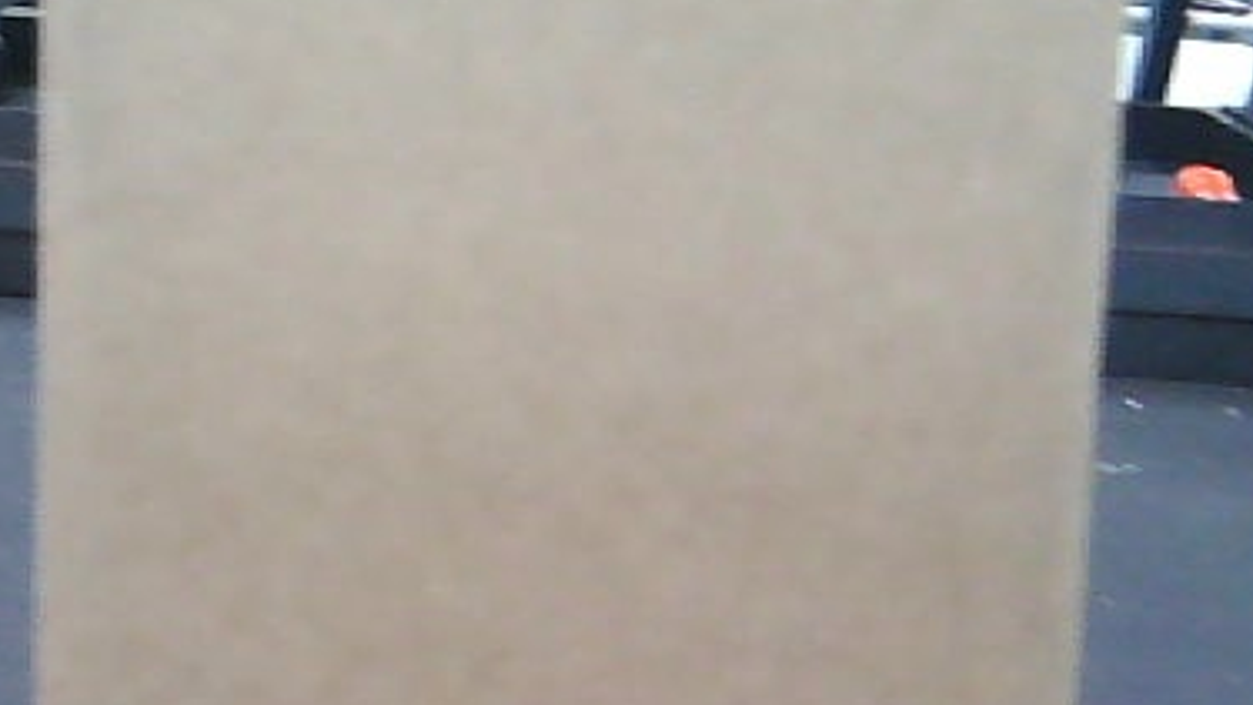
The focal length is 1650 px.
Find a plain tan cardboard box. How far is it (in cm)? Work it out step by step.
Pixel: (569, 569)
Endpoints: (39, 560), (1084, 568)
Size in the image = sqrt((1084 - 39)^2 + (568 - 560)^2) = 1045 px
True size ≈ 5.2 cm
Depth = focal length * true size / size in the image = 1650 * 5.2 / 1045 = 8.2 cm
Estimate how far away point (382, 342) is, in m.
0.074
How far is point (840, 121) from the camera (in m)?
0.073
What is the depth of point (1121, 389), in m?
0.991
